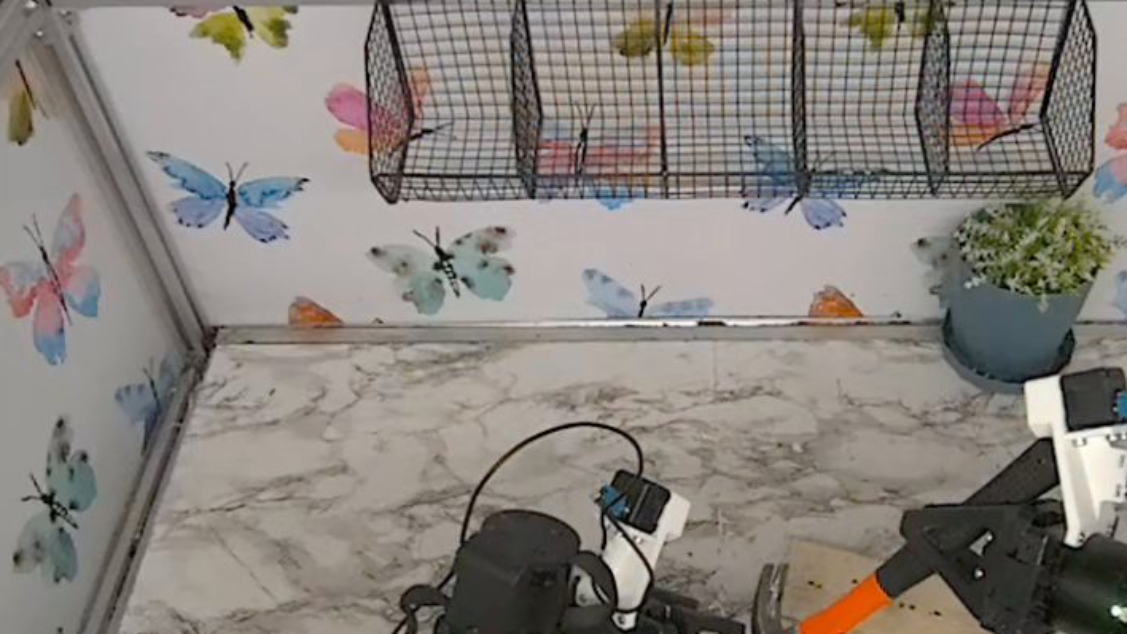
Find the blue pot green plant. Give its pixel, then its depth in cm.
(1013, 276), 109.8 cm
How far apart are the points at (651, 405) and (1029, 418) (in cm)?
58.1
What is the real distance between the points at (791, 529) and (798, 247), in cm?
29.8
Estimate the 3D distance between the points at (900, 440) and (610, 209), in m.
0.363
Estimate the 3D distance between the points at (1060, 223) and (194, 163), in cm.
79.6
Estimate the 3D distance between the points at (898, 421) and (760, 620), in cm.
43.7
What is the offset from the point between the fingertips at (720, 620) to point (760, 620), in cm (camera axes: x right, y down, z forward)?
2.5, -0.8, -5.3
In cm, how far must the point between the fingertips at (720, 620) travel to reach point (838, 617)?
11.9
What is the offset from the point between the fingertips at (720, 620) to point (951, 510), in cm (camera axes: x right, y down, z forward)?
12.8, -8.5, -15.7
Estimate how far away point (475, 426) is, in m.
1.163
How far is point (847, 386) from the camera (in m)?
1.196
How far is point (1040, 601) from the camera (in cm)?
62.7
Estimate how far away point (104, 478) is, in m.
1.114
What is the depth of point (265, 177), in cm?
113.4
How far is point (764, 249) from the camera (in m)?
1.200
